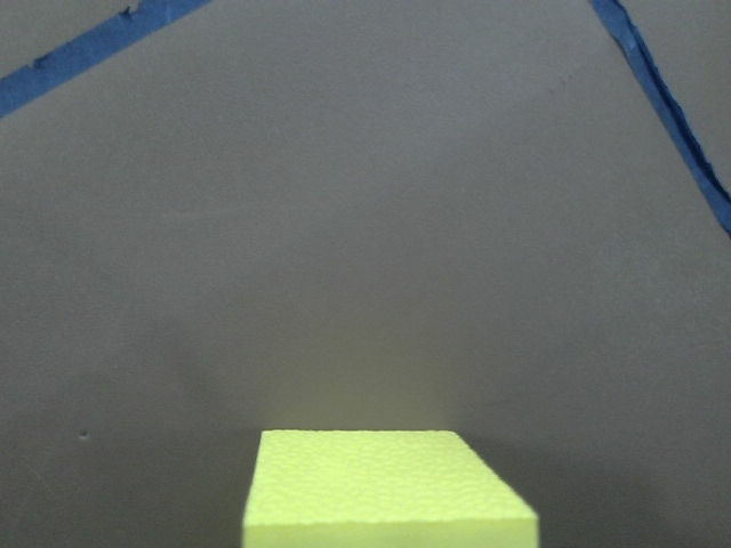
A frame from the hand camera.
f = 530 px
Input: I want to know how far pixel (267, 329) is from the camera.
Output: Around 0.162 m
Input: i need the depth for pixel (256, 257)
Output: Around 0.162 m
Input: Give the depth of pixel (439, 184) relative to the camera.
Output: Around 0.169 m
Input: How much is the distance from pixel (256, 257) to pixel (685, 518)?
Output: Around 0.167 m
